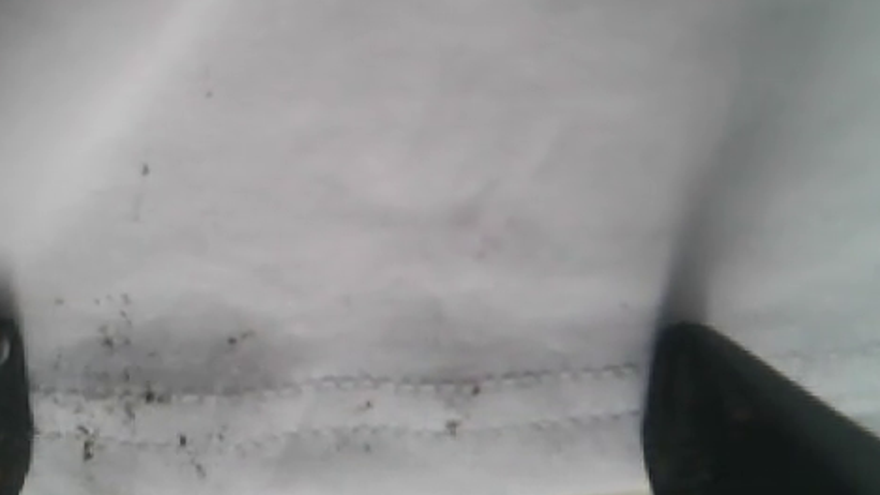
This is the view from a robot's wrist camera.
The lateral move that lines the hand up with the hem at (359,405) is 0.3 centimetres right.
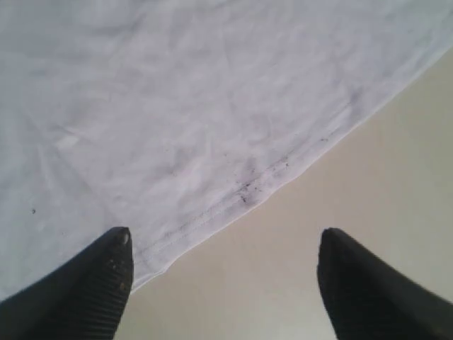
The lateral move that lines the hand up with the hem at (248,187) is 2.2 centimetres right.
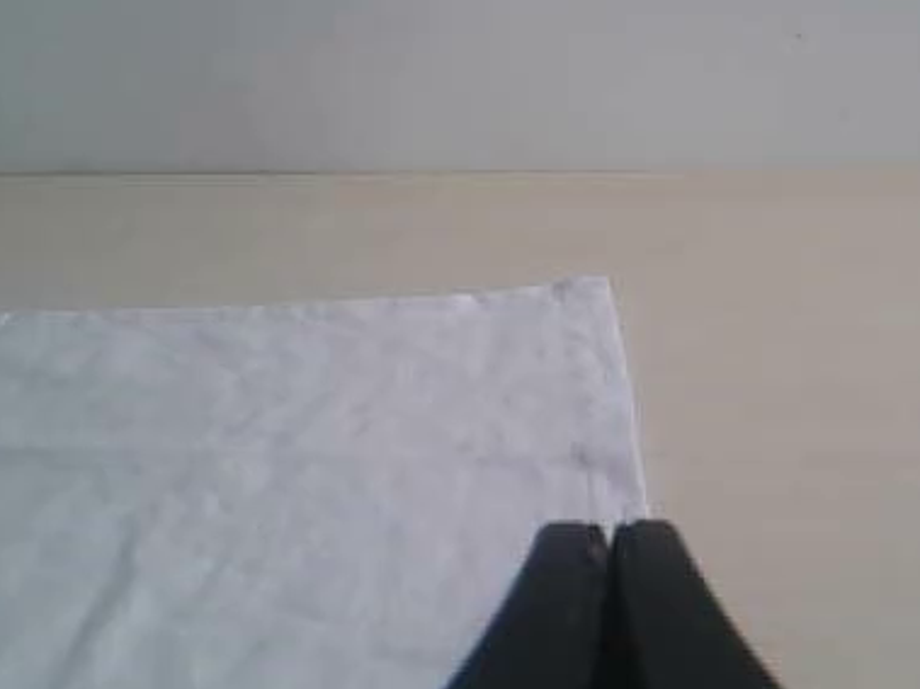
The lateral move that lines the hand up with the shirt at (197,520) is 13.4 centimetres left.
